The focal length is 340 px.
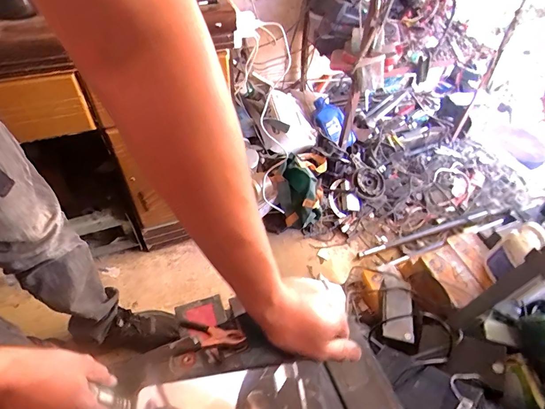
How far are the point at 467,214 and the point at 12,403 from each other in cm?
128.0

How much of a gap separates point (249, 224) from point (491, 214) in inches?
46.68

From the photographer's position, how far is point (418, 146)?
4.329ft

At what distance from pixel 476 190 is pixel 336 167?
512 millimetres

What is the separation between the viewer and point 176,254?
44.41 inches

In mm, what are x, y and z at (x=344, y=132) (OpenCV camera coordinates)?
(254, -254, 1193)

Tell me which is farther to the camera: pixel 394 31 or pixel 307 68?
pixel 307 68

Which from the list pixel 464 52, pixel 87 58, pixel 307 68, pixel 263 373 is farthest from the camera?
pixel 307 68

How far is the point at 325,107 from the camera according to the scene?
124.6cm

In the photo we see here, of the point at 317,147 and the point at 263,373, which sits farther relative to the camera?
the point at 317,147

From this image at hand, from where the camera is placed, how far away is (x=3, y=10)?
22.55 inches

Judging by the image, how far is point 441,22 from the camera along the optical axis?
3.302 ft

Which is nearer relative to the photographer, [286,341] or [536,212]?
[286,341]

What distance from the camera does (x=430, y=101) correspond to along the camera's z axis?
55.82 inches

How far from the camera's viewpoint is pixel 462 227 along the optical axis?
3.658 feet

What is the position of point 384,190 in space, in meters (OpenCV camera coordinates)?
(0.403, -0.049, 1.221)

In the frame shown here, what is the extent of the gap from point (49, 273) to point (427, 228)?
1093 millimetres

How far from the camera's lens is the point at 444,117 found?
1358mm

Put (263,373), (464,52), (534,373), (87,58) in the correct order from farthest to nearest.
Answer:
1. (464,52)
2. (534,373)
3. (263,373)
4. (87,58)

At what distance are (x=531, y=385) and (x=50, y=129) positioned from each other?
109.8cm

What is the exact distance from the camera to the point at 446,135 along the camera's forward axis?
4.371 feet

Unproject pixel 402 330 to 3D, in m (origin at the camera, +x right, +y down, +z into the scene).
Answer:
(0.298, 0.289, 0.775)

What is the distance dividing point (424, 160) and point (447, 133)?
7.48 inches
